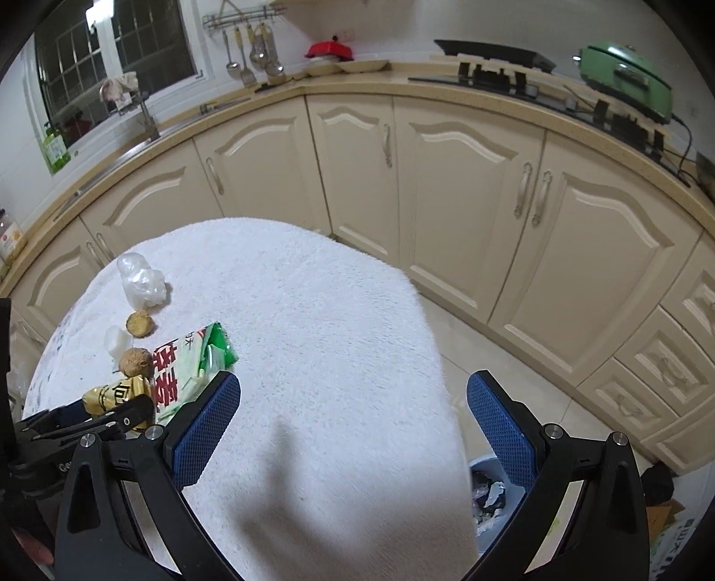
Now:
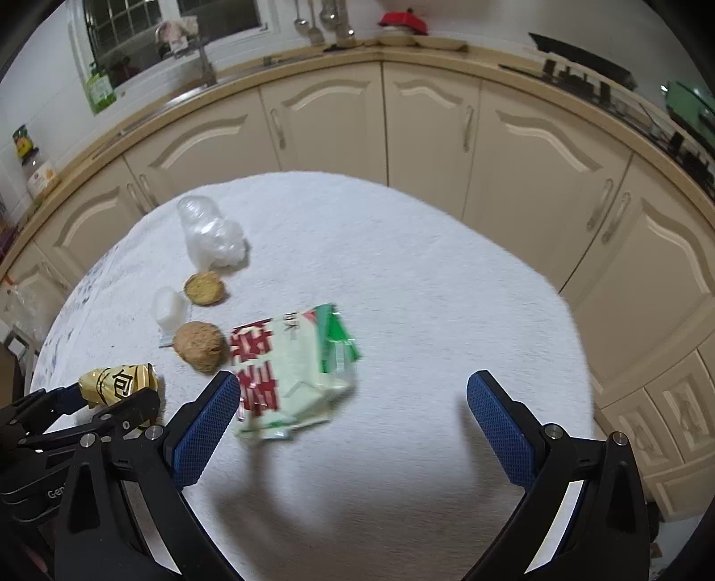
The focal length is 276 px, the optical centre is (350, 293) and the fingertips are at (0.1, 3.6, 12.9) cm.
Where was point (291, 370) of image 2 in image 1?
[186, 371]
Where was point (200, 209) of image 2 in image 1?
[132, 263]
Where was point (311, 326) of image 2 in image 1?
[200, 338]
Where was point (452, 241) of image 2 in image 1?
[318, 257]
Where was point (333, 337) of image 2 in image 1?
[214, 345]
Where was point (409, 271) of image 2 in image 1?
[279, 288]
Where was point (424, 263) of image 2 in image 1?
[292, 280]
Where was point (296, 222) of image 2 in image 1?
[203, 264]
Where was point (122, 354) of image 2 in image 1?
[88, 383]
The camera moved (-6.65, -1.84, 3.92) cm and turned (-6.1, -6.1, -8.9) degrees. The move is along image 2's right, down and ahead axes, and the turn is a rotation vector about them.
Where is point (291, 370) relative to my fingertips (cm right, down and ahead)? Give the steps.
In image 1: (186, 371)
Lens distortion: too large to triangulate
Depth by eye ≈ 12.5 cm
Right of the camera ≈ -2.8 cm
Down from the camera ≈ 3.7 cm
From the fingertips = (right, down, depth) − fingertips = (-2.8, 3.7, 12.5) − (0.1, 3.6, 12.9) = (-2.9, 0.1, -0.4) cm
Between the fingers? maybe
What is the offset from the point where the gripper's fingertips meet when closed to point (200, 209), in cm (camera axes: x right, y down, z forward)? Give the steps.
In image 1: (132, 263)
Lens distortion: too large to triangulate
Depth by eye ≈ 18.1 cm
Right of the camera ≈ -11.4 cm
Down from the camera ≈ -6.4 cm
From the fingertips = (right, down, depth) − fingertips = (-11.4, -6.4, 18.1) − (0.1, 3.6, 12.9) = (-11.5, -10.0, 5.2) cm
Between the fingers? no
